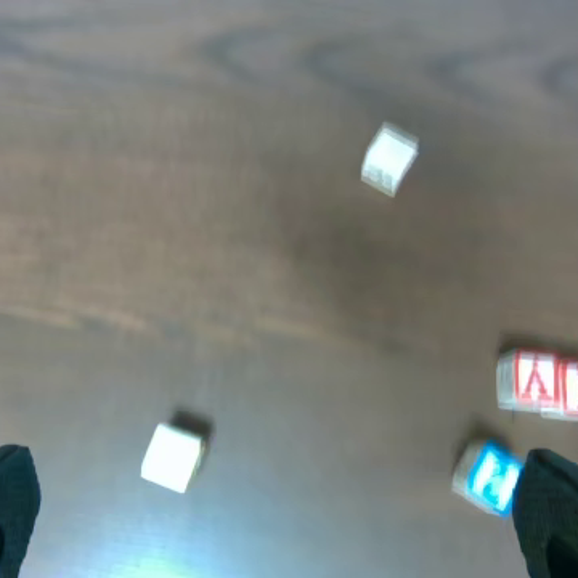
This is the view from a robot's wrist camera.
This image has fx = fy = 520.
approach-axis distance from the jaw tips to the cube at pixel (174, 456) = 18.1cm
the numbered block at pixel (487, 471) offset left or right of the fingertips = 13.5cm right
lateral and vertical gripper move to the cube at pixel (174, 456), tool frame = 6.3cm left, 17.0cm down
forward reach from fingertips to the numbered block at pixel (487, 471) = 17.2cm
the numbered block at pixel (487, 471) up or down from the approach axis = down
